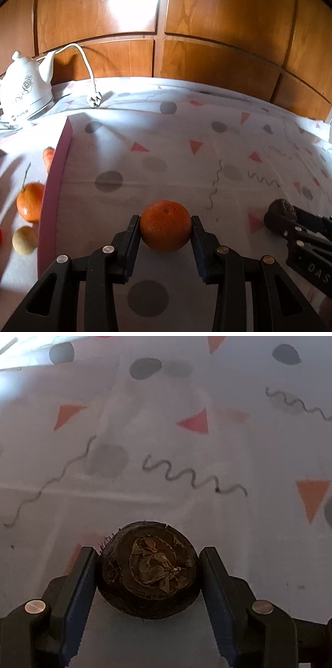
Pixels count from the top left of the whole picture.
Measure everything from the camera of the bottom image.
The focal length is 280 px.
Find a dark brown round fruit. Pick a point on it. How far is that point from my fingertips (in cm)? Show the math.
Where the fingertips would meet: pixel (149, 556), depth ~ 12.9 cm
Dark brown round fruit: pixel (149, 573), depth ~ 10.2 cm
Forward = object depth - fingertip depth = 10.2 - 12.9 = -2.7 cm
Right of the fingertips ~ 0.0 cm
Down from the fingertips ~ -0.1 cm
Straight-line distance = sqrt(forward**2 + right**2 + down**2) = sqrt((-2.7)**2 + 0.0**2 + (-0.1)**2) = 2.7 cm
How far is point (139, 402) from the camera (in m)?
0.21
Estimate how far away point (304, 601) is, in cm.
10.7
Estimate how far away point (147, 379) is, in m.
0.23
